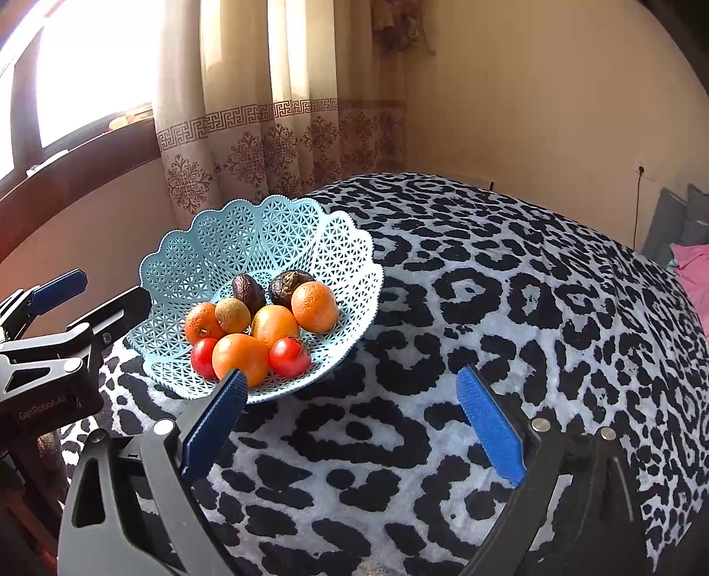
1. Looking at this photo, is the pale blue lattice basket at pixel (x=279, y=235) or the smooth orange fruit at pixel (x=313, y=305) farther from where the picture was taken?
The pale blue lattice basket is farther.
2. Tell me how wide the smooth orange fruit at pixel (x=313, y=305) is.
Around 3.3 cm, I'd say.
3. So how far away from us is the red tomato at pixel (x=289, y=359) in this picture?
I'd say 16.6 cm.
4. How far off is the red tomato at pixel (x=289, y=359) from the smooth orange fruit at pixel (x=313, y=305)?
I get 4.5 cm.
